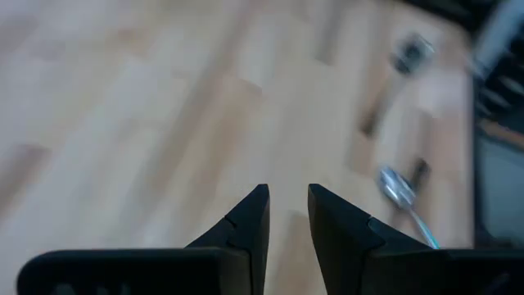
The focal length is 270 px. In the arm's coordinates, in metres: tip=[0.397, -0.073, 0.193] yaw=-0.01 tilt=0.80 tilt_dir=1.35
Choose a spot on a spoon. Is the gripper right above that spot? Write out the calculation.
Spoon: at (394, 184)
Going straight down, the gripper lands at: (237, 243)
Offset right in the image ≈ 0.195 m
Offset up in the image ≈ 0.072 m
Image right, in the arm's axes = (cos(yaw), sin(yaw)) = (cos(-0.01), sin(-0.01)) = (1.000, -0.010)
Image up, in the arm's axes = (-sin(yaw), cos(yaw)) = (0.010, 1.000)
Move = offset right * image right + offset up * image up = 0.195 * (1.000, -0.010) + 0.072 * (0.010, 1.000) = (0.196, 0.070) m
Target = tip + move = (0.397, -0.073) + (0.196, 0.070) = (0.593, -0.003) m
Distance to move = sqrt(0.196^2 + 0.070^2) = 0.208 m
Lined up (within 0.02 m)? 0.208 >= 0.02, so no
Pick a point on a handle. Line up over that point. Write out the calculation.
Handle: at (424, 229)
Going straight down, the gripper lands at: (237, 243)
Offset right in the image ≈ 0.227 m
Offset up in the image ≈ 0.017 m
Image right, in the arm's axes = (cos(yaw), sin(yaw)) = (cos(-0.01), sin(-0.01)) = (1.000, -0.010)
Image up, in the arm's axes = (-sin(yaw), cos(yaw)) = (0.010, 1.000)
Move = offset right * image right + offset up * image up = 0.227 * (1.000, -0.010) + 0.017 * (0.010, 1.000) = (0.227, 0.015) m
Target = tip + move = (0.397, -0.073) + (0.227, 0.015) = (0.624, -0.058) m
Distance to move = sqrt(0.227^2 + 0.015^2) = 0.227 m
Lined up to begin with (within 0.02 m)? 0.227 >= 0.02, so no
